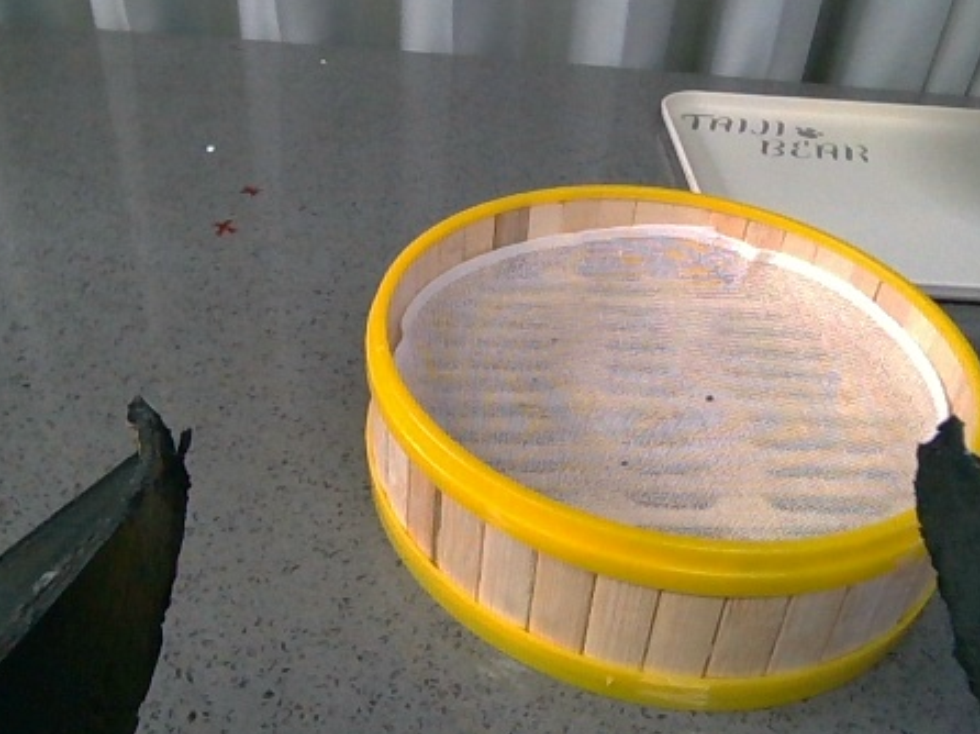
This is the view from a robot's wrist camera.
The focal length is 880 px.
By how much, and which way, is the bamboo steamer seen at 649,614 off to the side of the gripper (centimetres)?
=> 4.3 to the right
How far must you still advance to be level with the bamboo steamer seen at 649,614 (centimetres)?
=> 8.8
